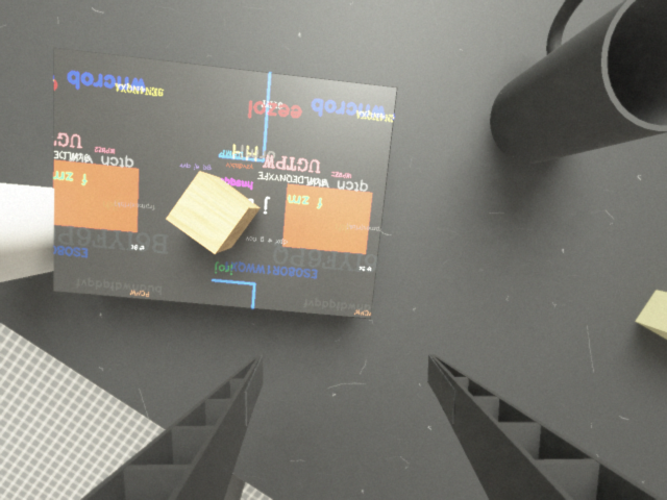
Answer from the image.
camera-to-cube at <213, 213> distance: 194 millimeters
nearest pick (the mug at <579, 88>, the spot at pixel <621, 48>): the mug at <579, 88>
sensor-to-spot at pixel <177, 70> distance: 217 millimeters
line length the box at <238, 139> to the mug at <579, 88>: 213 millimeters
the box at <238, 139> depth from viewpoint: 223 millimeters
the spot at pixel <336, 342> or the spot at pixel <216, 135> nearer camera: the spot at pixel <216, 135>
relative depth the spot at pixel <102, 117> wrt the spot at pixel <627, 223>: -77 millimeters
